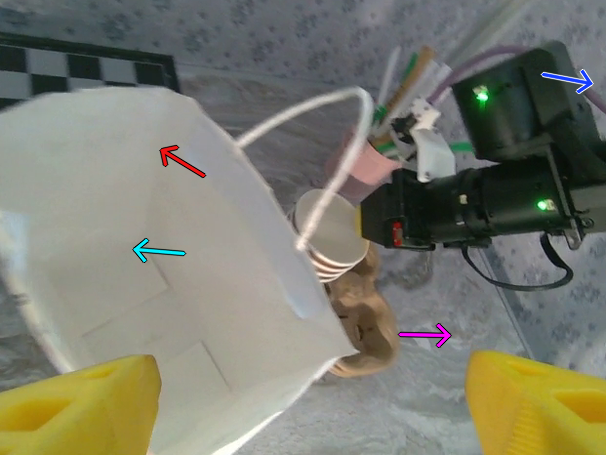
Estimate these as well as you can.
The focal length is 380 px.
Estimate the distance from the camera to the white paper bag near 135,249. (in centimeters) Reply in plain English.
Around 45.7cm.
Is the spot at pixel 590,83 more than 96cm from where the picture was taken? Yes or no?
no
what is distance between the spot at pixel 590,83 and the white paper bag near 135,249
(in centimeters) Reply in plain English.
I get 76.0cm.
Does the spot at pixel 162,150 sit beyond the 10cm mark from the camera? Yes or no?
yes
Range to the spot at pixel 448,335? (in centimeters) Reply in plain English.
Roughly 61.6cm from the viewpoint.
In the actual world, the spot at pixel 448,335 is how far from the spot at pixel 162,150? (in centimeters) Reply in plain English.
52.6cm
